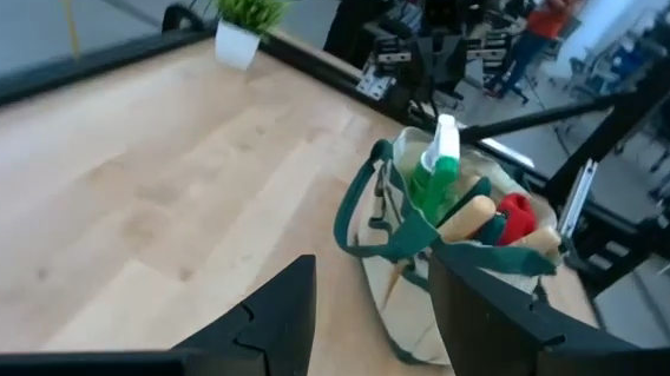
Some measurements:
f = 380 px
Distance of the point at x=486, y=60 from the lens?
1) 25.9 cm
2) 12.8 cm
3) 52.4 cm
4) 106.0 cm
3)
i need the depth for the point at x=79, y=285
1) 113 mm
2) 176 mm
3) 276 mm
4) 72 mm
3)
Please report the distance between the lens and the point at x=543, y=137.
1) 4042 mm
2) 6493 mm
1)
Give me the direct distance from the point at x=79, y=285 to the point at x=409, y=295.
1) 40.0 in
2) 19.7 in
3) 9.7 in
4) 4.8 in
3)
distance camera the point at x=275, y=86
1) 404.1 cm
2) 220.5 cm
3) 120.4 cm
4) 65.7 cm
4)
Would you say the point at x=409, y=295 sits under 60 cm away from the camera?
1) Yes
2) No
1)
